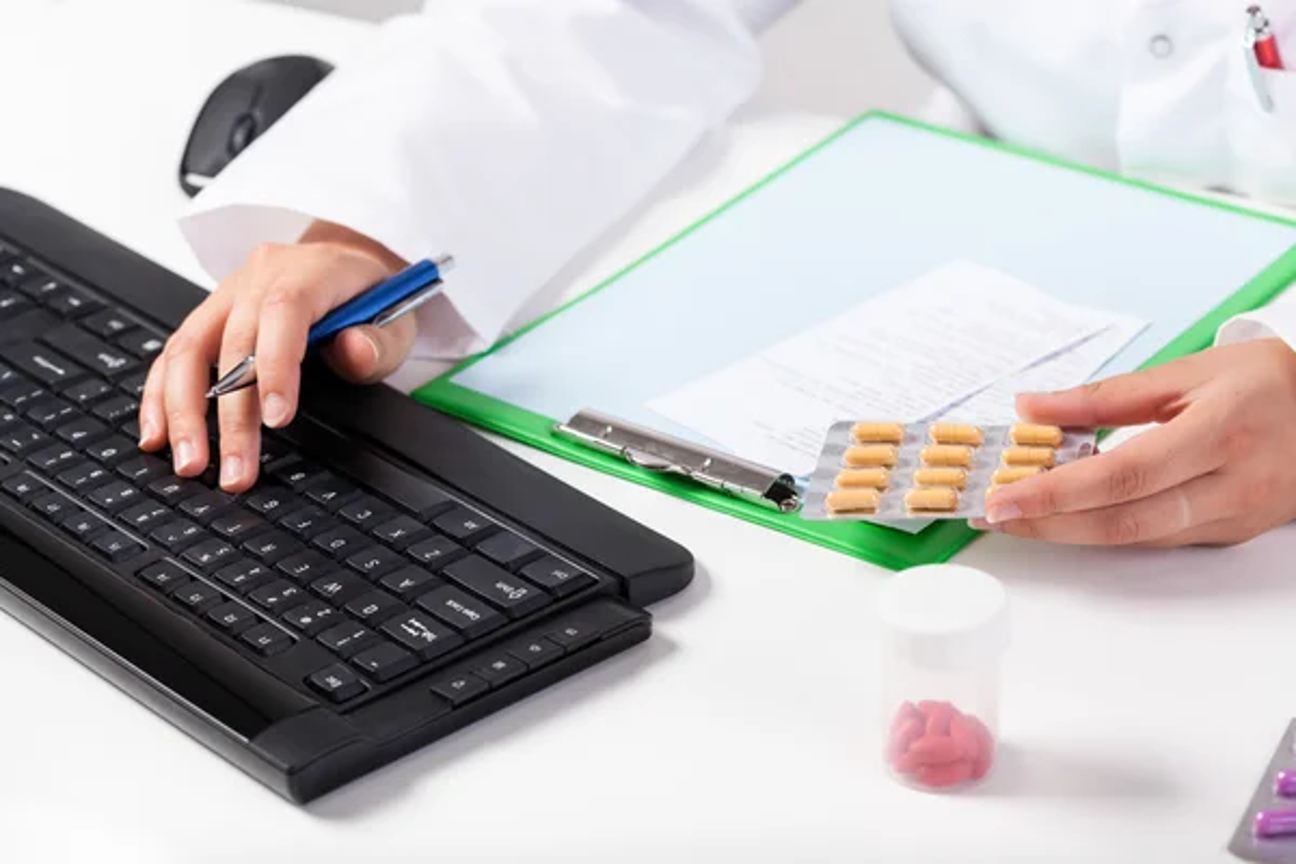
- lens-to-white plastic jar distance: 1.04 m
- the clipboard metal clip at (683, 461) distance from lens: 1.23 m
- the computer mouse at (245, 113) to the clipboard metal clip at (683, 461) dist: 0.40 m
